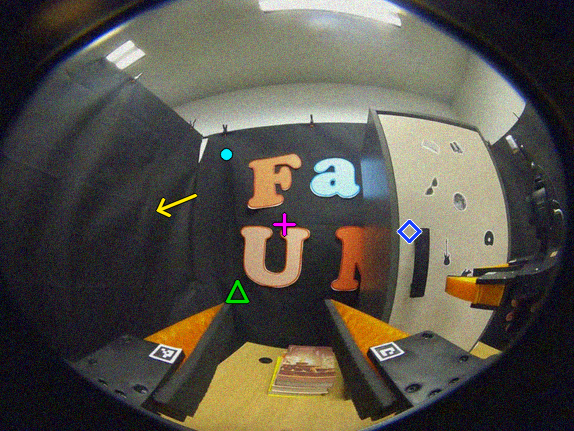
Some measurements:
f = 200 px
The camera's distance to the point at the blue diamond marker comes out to 12 inches.
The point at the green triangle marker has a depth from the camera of 32 inches.
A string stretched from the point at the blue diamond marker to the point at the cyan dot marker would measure 40 inches.
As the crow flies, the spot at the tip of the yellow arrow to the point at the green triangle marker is 22 inches.
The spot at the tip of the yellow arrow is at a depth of 27 inches.
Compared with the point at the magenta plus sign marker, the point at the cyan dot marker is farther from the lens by 7 inches.
